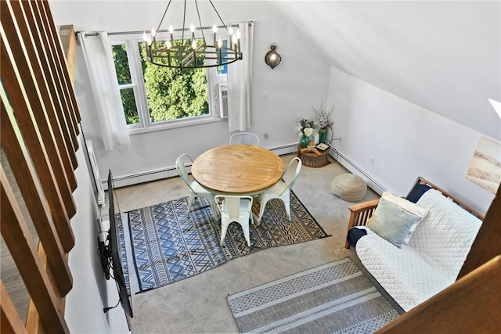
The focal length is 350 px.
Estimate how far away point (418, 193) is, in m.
3.910
